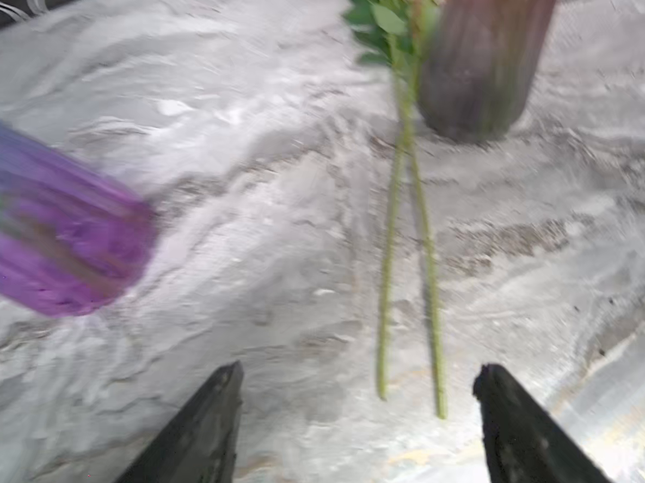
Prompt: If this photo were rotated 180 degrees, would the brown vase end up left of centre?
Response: yes

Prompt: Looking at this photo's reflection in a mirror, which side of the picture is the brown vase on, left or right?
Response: left

